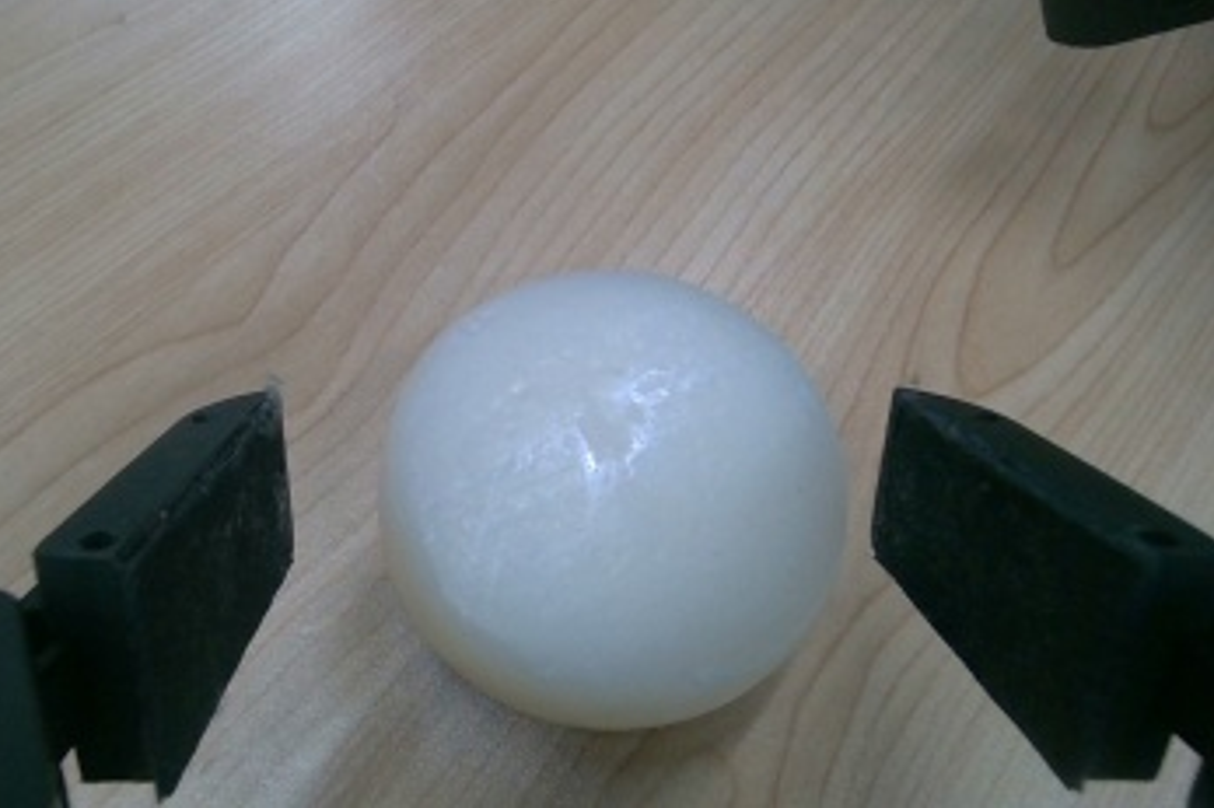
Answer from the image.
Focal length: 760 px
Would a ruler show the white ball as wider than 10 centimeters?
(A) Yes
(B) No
B

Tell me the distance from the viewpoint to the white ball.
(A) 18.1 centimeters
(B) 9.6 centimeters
B

